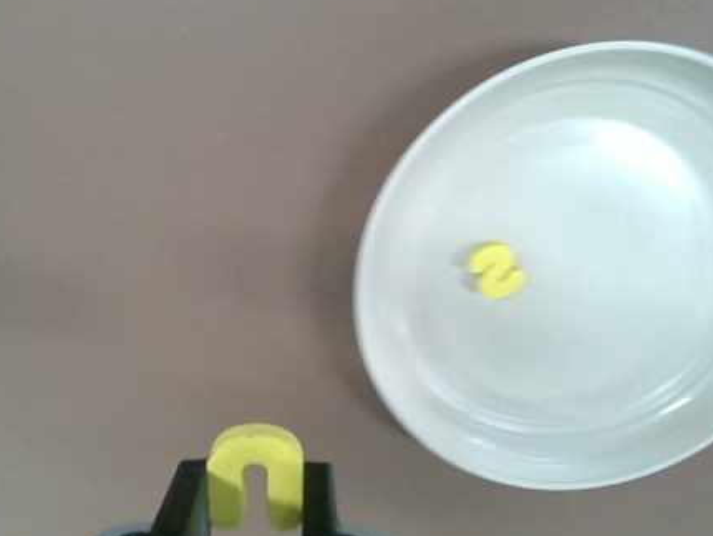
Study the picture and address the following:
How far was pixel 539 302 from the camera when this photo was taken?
11.82 inches

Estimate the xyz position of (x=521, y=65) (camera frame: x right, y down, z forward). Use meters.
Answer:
(0.061, -0.076, 0.246)

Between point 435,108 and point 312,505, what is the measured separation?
18.8 centimetres

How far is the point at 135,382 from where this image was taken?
1.002 ft

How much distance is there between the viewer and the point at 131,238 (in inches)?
11.16

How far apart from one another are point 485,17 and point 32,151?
20.1 centimetres

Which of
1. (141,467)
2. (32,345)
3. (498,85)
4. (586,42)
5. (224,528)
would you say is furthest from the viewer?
(141,467)

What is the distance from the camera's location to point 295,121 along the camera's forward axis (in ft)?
0.897

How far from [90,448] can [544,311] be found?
23.3cm

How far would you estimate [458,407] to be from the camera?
0.308 metres

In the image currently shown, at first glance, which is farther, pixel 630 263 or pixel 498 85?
pixel 630 263

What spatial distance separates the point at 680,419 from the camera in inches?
12.29

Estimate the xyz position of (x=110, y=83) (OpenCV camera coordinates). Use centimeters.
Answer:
(-10.4, -7.8, 26.3)

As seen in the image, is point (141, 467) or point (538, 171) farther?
point (141, 467)

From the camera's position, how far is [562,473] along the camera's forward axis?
312 millimetres

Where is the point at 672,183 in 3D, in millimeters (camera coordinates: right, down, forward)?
(135, -36, 287)

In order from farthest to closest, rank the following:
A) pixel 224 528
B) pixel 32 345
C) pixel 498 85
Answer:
pixel 32 345
pixel 498 85
pixel 224 528

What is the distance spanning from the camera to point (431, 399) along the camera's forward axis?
303 millimetres

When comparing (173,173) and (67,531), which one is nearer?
(173,173)

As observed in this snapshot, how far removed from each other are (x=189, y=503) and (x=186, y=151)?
176 mm

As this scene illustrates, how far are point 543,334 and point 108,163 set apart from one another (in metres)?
0.211

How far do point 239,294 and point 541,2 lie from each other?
179mm

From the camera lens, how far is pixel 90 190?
27.6cm
